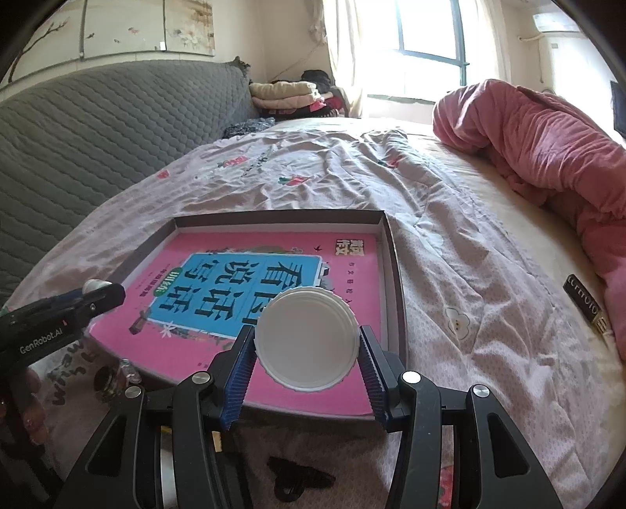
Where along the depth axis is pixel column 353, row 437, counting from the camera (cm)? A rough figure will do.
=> 12 cm
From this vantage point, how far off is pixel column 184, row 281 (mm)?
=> 244 mm
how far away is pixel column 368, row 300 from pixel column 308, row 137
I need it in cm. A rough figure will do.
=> 72 cm
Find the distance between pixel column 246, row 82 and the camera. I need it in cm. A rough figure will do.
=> 133 cm
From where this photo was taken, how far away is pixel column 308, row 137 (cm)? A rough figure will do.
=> 74 cm
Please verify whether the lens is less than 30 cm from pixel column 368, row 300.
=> Yes
